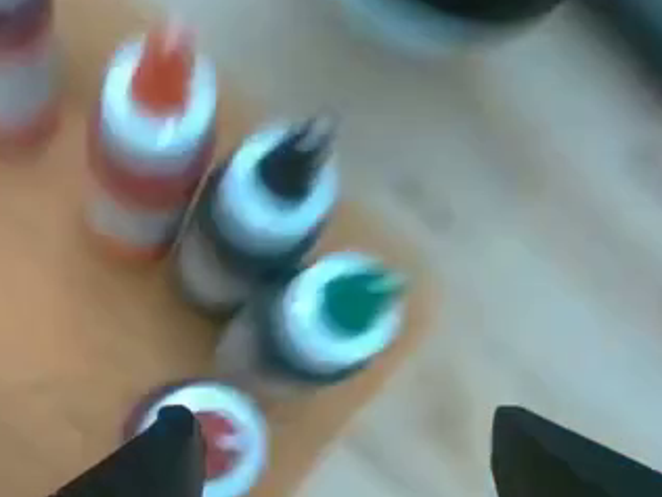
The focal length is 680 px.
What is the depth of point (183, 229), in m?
0.23
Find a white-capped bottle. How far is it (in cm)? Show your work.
Position in the image: (271, 191)
Opposite edges: (206, 180), (314, 240)
Size in the image = √((314 − 206)² + (240 − 180)²) = 124 px
Physical size ≈ 3.2 cm
Distance from the camera = focal length × physical size ÷ size in the image = 680 × 3.2 ÷ 124 = 17.5 cm
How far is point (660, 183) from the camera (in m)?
0.33
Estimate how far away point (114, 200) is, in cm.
19.6
